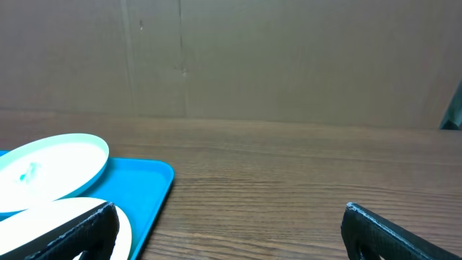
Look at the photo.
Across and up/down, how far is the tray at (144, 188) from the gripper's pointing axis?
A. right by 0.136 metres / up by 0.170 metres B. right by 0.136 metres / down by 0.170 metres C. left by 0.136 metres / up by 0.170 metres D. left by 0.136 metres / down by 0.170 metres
D
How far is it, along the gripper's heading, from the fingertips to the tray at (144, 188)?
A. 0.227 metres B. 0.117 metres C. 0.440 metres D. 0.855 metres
A
